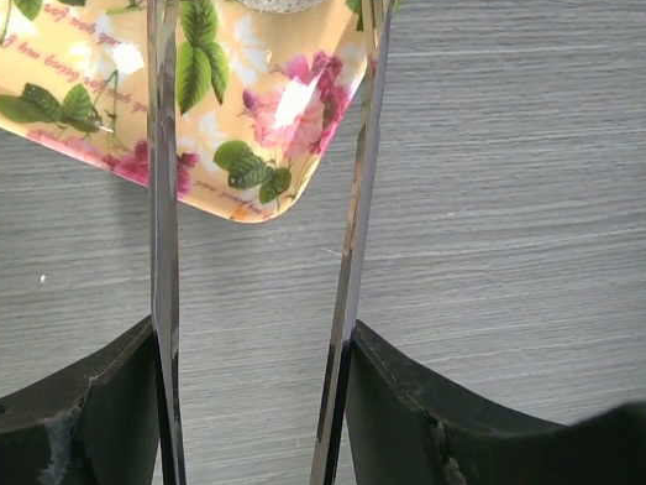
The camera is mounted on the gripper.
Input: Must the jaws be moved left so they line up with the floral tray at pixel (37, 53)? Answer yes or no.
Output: Yes
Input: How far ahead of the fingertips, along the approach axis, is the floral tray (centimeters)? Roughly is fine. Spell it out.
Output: Nine centimetres
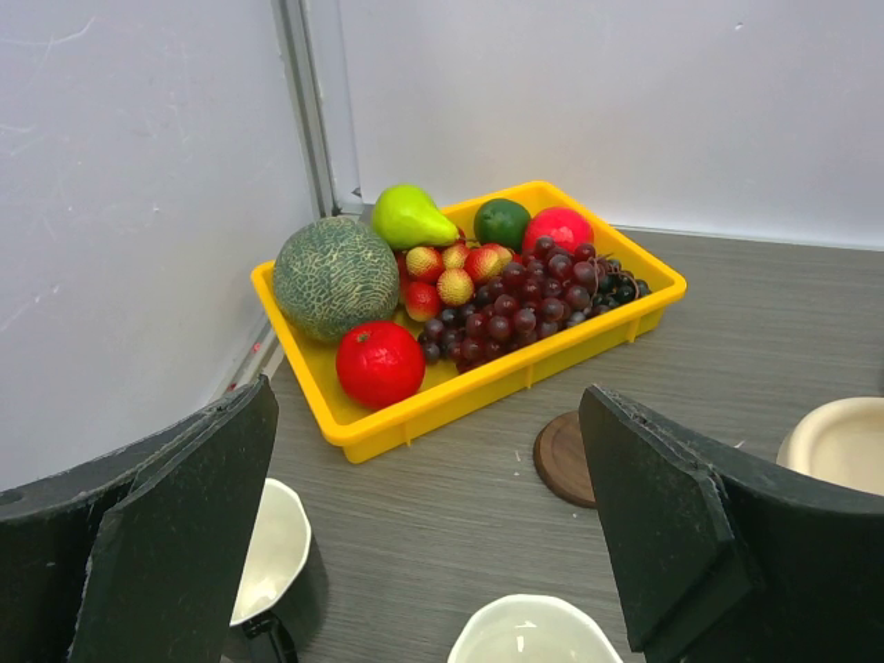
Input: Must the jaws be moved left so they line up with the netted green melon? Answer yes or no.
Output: Yes
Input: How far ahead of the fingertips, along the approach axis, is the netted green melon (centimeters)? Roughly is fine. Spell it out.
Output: Twenty-six centimetres
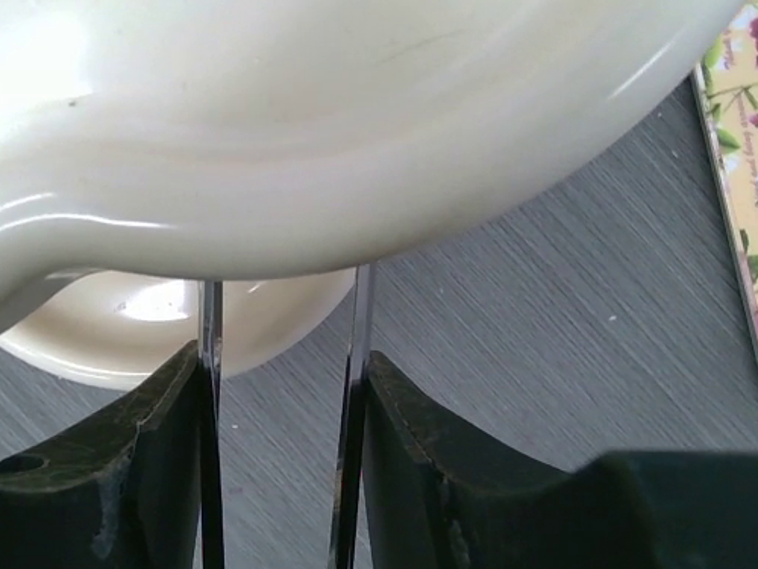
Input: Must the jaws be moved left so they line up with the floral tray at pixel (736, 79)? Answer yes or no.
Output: No
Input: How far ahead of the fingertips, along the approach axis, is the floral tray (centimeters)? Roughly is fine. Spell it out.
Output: Nineteen centimetres
